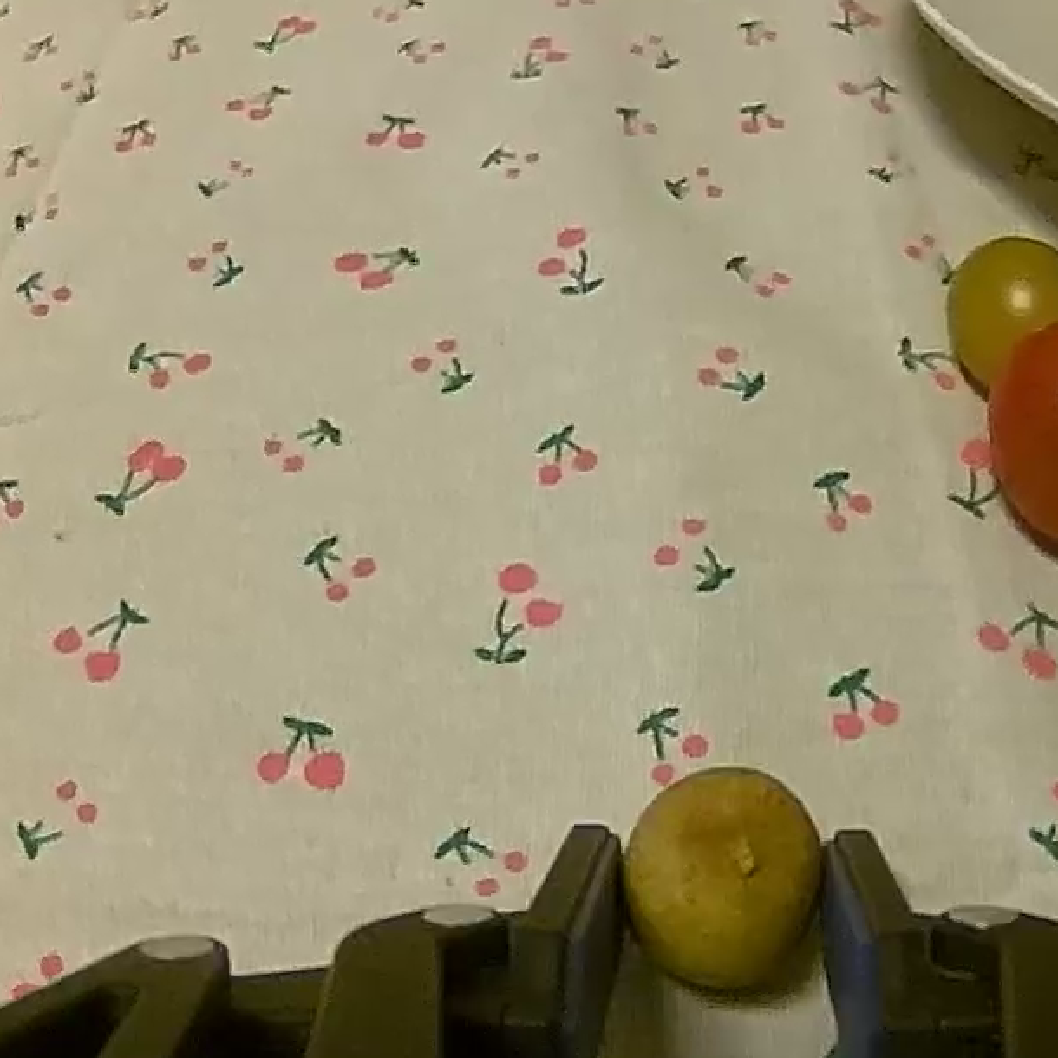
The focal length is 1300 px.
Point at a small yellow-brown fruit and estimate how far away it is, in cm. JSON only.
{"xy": [725, 878], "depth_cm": 14.2}
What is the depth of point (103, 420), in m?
0.223
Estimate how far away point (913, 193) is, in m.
0.275
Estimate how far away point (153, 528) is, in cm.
20.9
